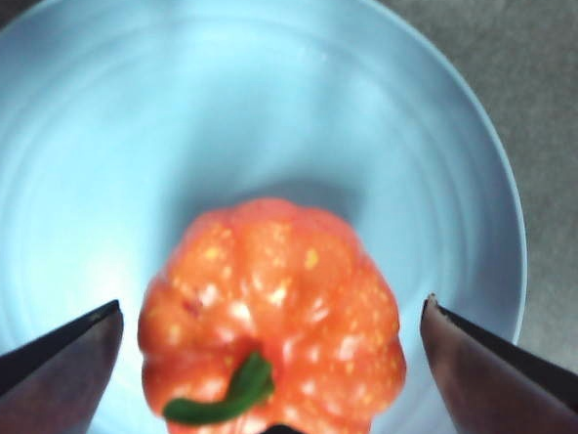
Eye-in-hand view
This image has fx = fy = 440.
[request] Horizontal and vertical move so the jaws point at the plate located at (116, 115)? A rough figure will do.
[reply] left by 56 millimetres; up by 52 millimetres
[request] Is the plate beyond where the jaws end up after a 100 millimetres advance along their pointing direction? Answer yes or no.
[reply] no
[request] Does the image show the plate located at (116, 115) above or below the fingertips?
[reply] above
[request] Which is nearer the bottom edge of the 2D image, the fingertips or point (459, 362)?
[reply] point (459, 362)
